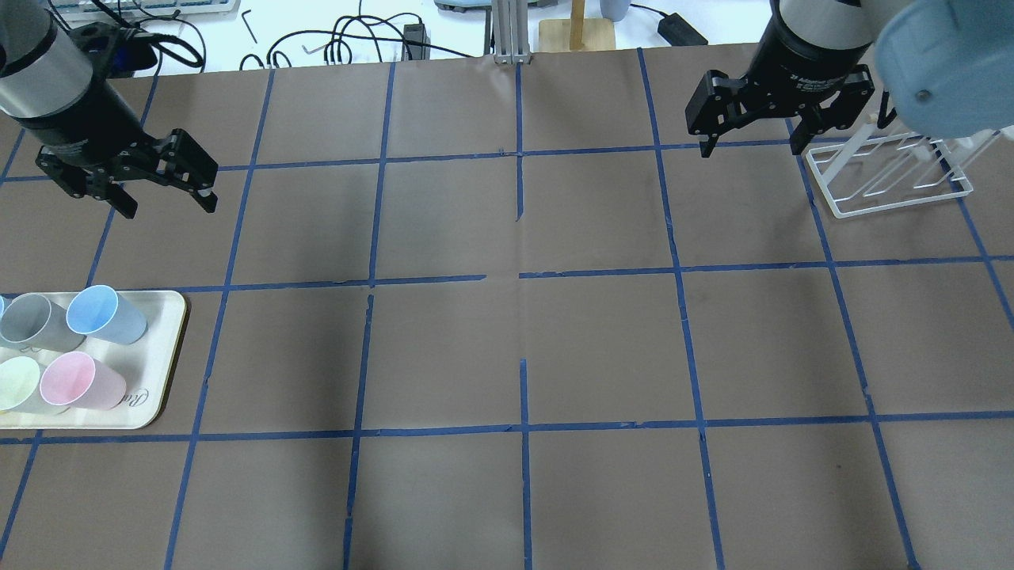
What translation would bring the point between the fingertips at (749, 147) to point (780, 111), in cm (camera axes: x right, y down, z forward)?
-0.3, -1.5, -7.2
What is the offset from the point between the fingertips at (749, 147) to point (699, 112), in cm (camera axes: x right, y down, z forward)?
-7.5, -1.4, -7.0
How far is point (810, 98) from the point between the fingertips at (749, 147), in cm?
12.7
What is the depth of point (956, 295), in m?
0.83
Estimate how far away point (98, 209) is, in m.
0.99
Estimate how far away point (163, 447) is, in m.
0.80
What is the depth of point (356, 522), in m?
0.74
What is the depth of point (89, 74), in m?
0.46
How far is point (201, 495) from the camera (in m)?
0.77
